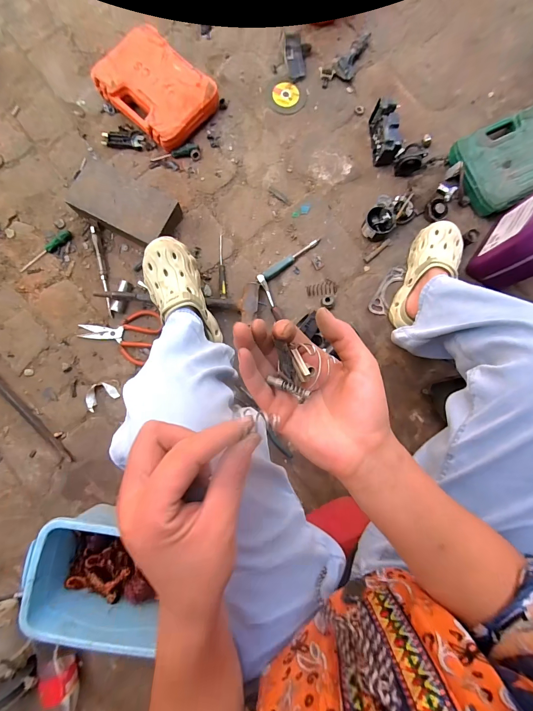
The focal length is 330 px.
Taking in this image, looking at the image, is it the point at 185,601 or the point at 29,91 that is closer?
the point at 185,601

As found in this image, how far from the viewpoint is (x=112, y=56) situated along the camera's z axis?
2.408 ft

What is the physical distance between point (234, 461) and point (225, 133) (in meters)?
0.848

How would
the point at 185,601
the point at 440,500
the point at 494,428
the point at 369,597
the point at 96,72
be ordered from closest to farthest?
the point at 185,601 < the point at 440,500 < the point at 369,597 < the point at 494,428 < the point at 96,72

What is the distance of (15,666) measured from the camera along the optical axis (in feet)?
2.043

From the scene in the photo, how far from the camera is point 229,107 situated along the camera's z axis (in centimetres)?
80.2

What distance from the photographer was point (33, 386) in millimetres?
752

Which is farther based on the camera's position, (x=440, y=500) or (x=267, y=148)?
(x=267, y=148)

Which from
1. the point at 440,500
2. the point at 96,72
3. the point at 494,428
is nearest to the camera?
the point at 440,500

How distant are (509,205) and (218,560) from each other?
36.72 inches

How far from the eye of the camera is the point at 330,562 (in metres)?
0.431

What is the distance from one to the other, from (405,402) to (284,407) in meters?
0.596

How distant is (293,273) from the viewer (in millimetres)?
782

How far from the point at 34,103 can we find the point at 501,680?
1.208 metres

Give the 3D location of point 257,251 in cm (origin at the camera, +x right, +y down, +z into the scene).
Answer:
(-2.1, -24.7, 78.8)

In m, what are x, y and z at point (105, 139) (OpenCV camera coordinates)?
(-0.375, -0.502, 0.775)

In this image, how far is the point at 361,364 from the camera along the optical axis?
25.2cm

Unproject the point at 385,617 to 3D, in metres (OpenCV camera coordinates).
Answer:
(0.105, 0.231, 0.294)

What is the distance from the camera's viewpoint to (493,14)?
2.662ft

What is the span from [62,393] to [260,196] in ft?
2.128

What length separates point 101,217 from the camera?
0.731m

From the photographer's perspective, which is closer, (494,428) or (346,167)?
(494,428)

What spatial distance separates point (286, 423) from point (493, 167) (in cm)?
84.2
